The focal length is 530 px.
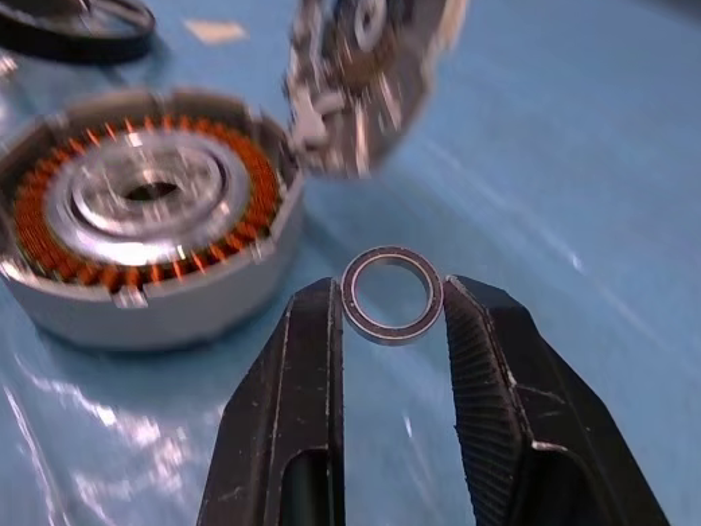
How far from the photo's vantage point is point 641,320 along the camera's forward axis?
0.190 metres

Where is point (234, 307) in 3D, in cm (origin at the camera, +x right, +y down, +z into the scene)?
(-3.3, 1.3, 15.2)

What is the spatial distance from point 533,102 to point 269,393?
0.833ft

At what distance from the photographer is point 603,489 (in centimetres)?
5.9

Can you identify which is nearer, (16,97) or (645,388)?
(645,388)

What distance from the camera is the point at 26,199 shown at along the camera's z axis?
155 millimetres

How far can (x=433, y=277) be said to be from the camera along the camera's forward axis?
106mm

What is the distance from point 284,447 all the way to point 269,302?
0.392 ft

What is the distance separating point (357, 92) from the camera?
149mm

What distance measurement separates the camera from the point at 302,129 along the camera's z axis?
0.165 meters

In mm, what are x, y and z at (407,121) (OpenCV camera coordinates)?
(13, -31, 118)

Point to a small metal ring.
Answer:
[390, 296]

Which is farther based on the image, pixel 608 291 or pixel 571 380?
pixel 608 291

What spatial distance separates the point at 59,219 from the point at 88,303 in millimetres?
34

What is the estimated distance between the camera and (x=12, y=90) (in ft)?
0.808

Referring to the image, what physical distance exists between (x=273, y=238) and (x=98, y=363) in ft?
0.221

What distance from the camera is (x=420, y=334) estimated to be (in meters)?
0.101

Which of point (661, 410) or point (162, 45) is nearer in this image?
point (661, 410)

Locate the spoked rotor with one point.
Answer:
(69, 22)
